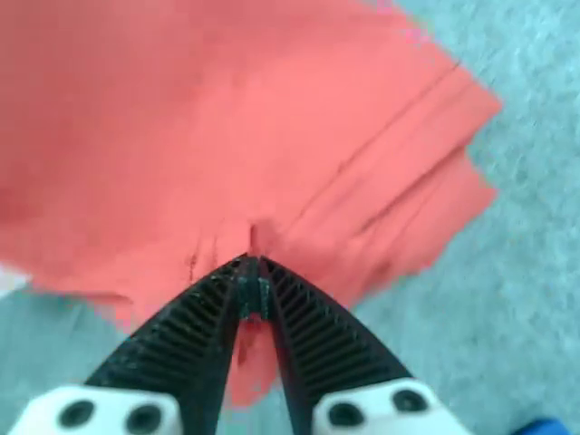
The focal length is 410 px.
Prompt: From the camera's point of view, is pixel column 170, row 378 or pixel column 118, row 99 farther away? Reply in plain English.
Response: Pixel column 118, row 99 sits farther back.

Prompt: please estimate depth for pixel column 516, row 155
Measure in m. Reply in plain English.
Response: I'd say 0.17 m.

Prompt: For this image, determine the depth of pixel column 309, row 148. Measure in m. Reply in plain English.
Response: 0.16 m from the camera.

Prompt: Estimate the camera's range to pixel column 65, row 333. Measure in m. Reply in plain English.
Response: Its depth is about 0.17 m.

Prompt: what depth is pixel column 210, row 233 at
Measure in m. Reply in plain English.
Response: Pixel column 210, row 233 sits about 0.17 m away.

